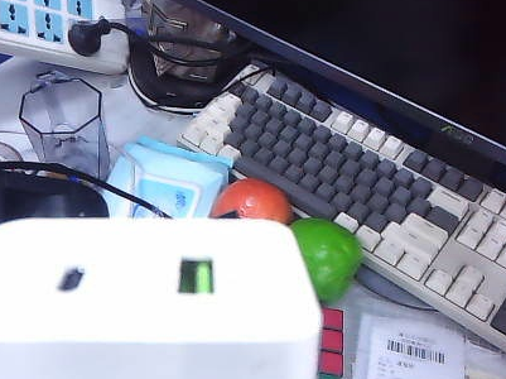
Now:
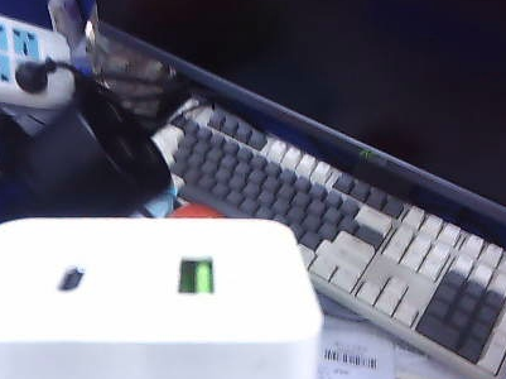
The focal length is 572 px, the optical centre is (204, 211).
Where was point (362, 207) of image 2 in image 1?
[436, 188]
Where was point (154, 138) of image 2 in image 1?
[209, 106]
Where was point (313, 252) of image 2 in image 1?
[379, 234]
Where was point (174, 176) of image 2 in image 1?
[229, 147]
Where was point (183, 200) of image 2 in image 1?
[239, 173]
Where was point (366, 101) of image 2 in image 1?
[455, 70]
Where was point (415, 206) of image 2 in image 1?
[496, 189]
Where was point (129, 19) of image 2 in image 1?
out of view
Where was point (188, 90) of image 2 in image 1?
[248, 55]
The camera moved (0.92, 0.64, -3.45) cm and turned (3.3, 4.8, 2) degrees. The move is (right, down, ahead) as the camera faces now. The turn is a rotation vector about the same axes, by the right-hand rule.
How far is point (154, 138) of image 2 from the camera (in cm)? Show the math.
In image 1: (209, 106)
Lens distortion: small
Corrected for the turn = (209, 106) rotated by (-3.3, -4.8, -2) degrees = (158, 140)
Parallax in x = 158 - 154 = 4 px, too small to triangulate
Depth: about 69.1 cm
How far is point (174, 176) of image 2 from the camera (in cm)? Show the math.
In image 1: (229, 147)
Lens distortion: small
Corrected for the turn = (229, 147) rotated by (-3.3, -4.8, -2) degrees = (179, 180)
Parallax in x = 179 - 174 = 5 px, too small to triangulate
Depth: about 65.8 cm
